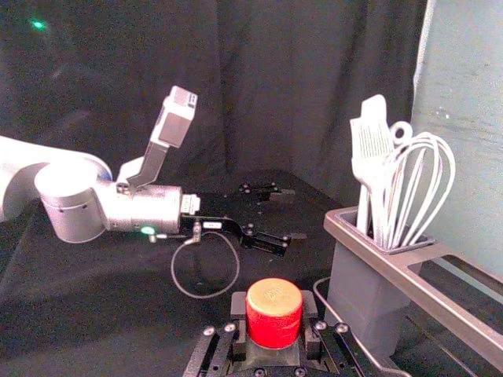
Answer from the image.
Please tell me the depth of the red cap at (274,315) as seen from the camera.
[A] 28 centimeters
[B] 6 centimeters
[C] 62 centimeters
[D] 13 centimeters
D
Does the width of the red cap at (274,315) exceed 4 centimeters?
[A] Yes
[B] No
B
